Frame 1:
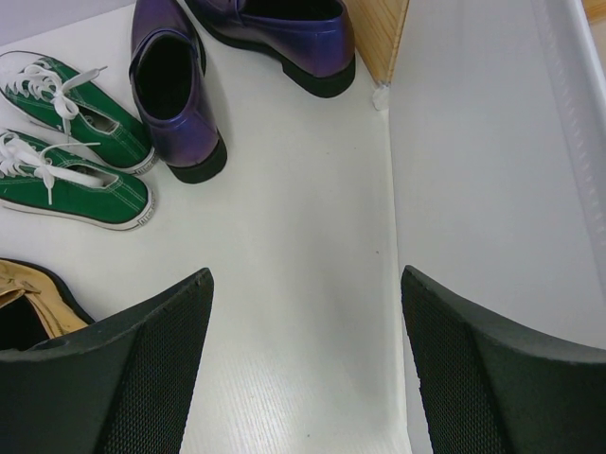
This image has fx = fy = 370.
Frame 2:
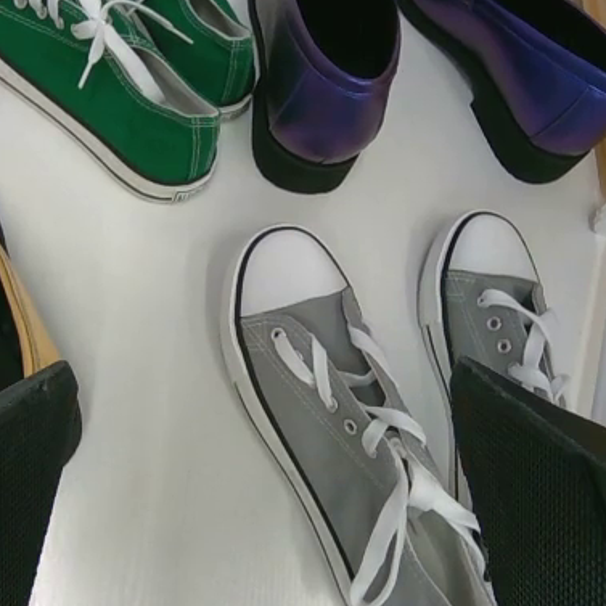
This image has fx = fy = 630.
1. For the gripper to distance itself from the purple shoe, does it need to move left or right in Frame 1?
Right.
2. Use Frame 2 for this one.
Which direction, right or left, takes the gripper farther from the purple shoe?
Left.
